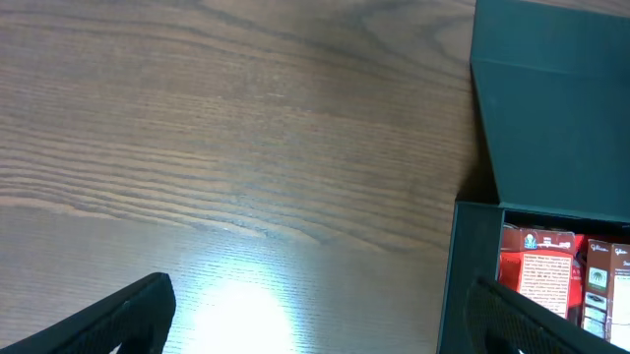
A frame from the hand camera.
measured fingertip distance to the lid @ <549, 57> = 17 inches.
